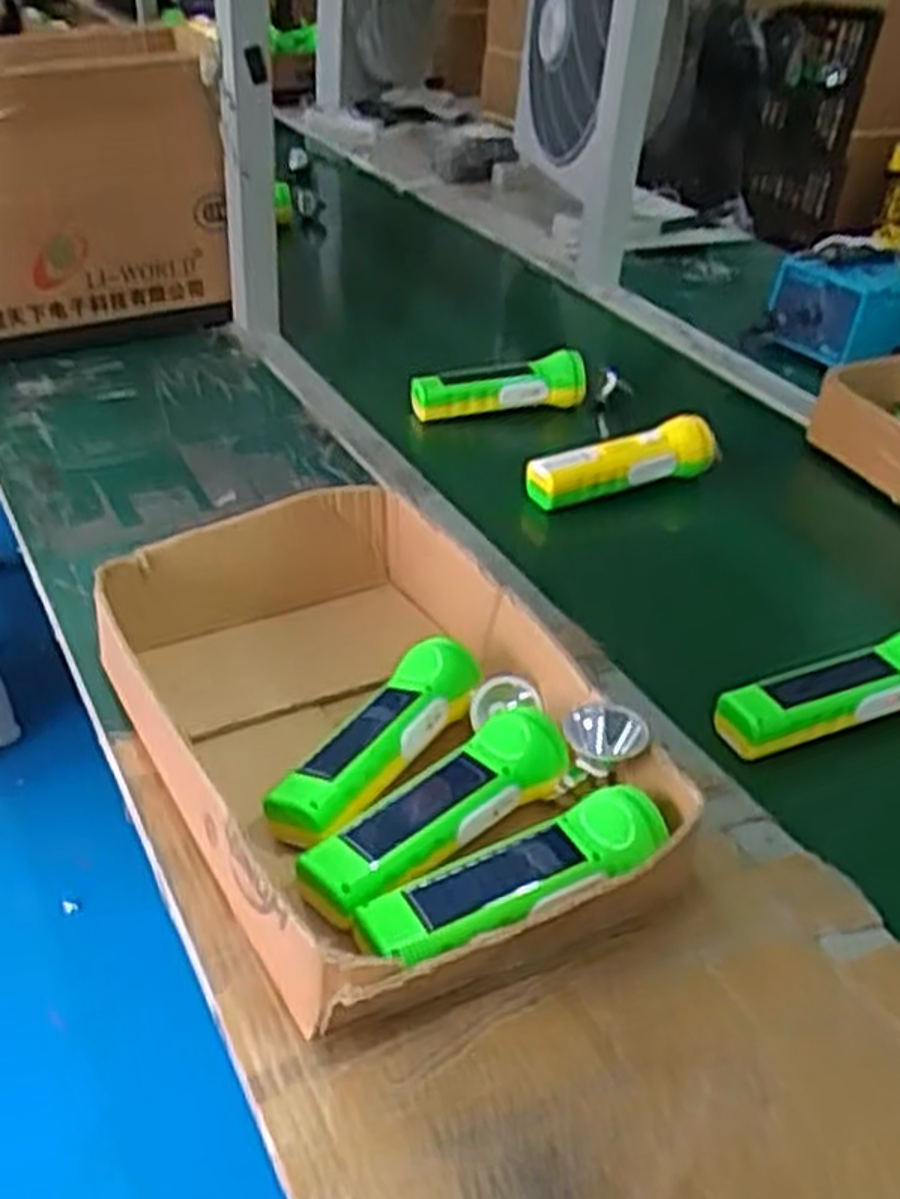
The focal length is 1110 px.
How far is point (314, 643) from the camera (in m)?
0.618
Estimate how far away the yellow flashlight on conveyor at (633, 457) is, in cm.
96.5
